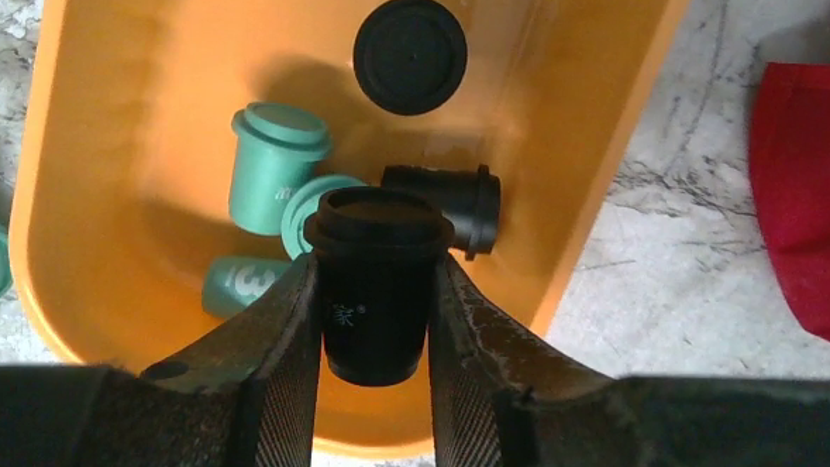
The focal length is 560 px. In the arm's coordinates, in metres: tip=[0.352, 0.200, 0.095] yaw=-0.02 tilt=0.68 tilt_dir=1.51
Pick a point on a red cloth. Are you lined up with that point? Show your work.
Red cloth: at (791, 146)
Where the gripper would land, going straight down: (363, 269)
Offset right in the image ≈ 0.165 m
Offset up in the image ≈ 0.026 m
Image right, in the arm's axes = (cos(yaw), sin(yaw)) = (cos(-0.02), sin(-0.02)) = (1.000, -0.020)
Image up, in the arm's axes = (-sin(yaw), cos(yaw)) = (0.020, 1.000)
Move = offset right × image right + offset up × image up = 0.165 × (1.000, -0.020) + 0.026 × (0.020, 1.000) = (0.166, 0.023) m
New position = tip + move = (0.352, 0.200) + (0.166, 0.023) = (0.518, 0.223) m
Length of the move = √(0.166² + 0.023²) = 0.168 m
Lined up (within 0.02 m)? 0.168 ≥ 0.02, so no
